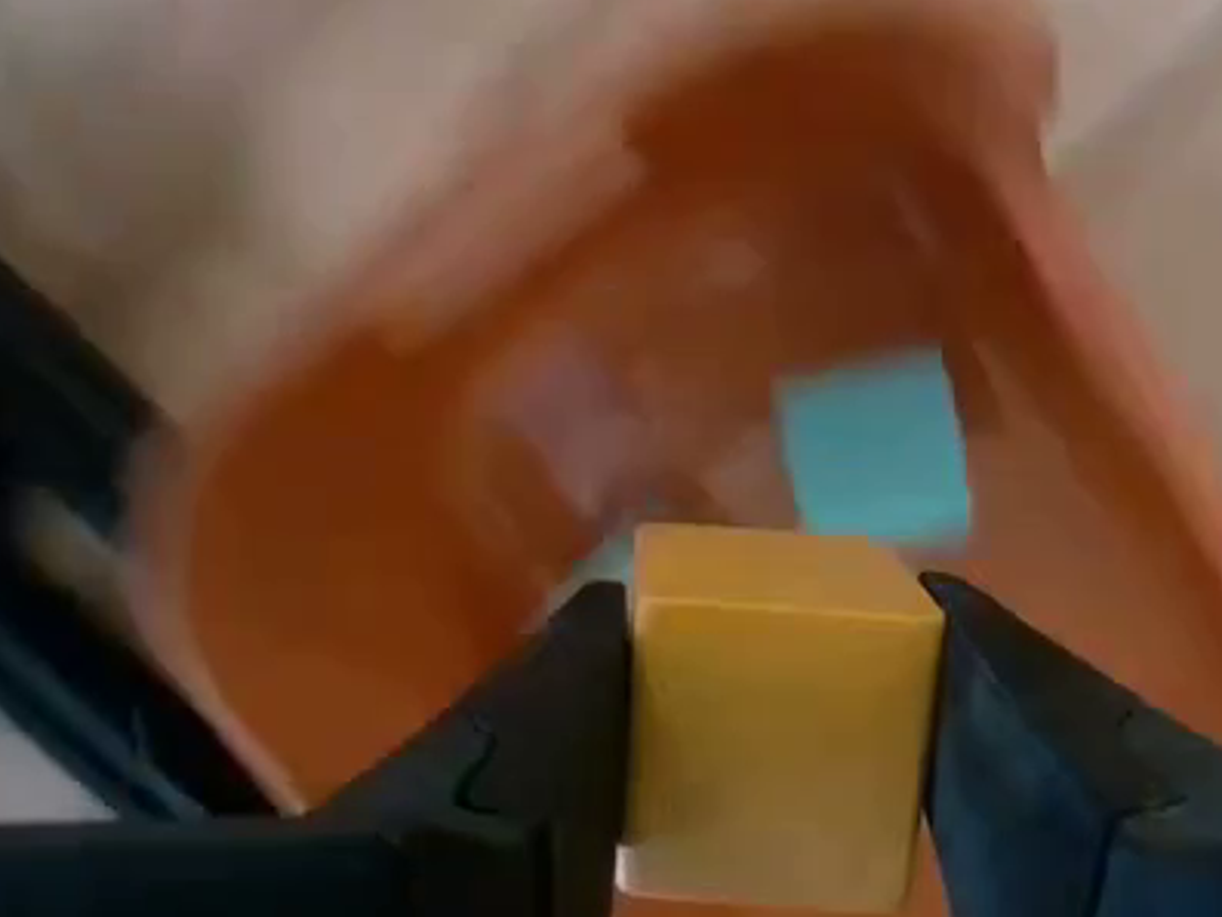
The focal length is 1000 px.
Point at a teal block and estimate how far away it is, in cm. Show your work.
Position in the image: (872, 438)
Opposite edges: (791, 478), (963, 440)
Apparent size = √((963 − 791)² + (478 − 440)²) = 176 px
True size ≈ 3.1 cm
Distance = focal length × true size / apparent size = 1000 × 3.1 / 176 = 17.6 cm
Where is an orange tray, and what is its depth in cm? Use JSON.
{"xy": [783, 213], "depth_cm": 19.7}
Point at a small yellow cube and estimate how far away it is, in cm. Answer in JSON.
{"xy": [789, 623], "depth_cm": 9.2}
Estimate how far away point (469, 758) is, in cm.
6.6
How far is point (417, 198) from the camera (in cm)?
20.6
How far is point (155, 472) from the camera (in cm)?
21.8
